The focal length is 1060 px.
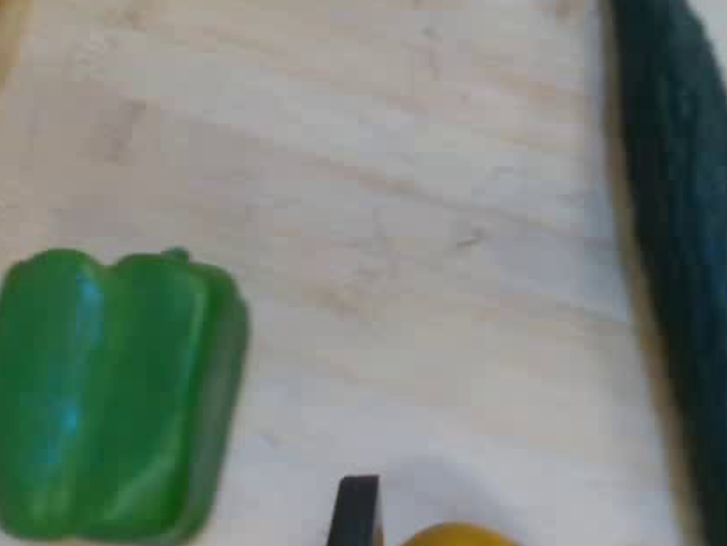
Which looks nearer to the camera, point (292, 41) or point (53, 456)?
point (53, 456)

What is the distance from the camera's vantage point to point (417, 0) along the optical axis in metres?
0.389

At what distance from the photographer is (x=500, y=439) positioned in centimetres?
33.7

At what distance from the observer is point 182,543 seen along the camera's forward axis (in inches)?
12.50

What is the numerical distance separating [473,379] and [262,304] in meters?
0.076

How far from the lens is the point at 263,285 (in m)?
0.363

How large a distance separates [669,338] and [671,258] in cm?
2.5

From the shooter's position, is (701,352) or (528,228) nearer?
(701,352)

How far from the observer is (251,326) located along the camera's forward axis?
358 millimetres

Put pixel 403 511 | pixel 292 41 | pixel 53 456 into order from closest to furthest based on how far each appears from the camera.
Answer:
pixel 53 456 < pixel 403 511 < pixel 292 41

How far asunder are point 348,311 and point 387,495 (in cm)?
6.2

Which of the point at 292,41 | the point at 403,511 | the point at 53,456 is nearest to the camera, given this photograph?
the point at 53,456

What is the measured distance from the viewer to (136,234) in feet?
1.225

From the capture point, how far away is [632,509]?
1.068 feet

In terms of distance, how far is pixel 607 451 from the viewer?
332 mm

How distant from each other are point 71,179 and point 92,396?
117 mm

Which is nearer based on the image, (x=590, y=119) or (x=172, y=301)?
(x=172, y=301)

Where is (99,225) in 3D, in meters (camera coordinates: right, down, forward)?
(-0.091, -0.016, 0.376)

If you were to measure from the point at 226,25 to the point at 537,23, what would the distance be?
11.2 cm

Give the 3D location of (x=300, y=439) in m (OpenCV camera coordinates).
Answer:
(-0.020, 0.054, 0.345)

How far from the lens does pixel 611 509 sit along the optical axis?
1.071ft

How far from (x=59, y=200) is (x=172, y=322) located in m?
0.106

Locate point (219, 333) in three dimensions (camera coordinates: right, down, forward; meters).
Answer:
(-0.041, 0.017, 0.304)
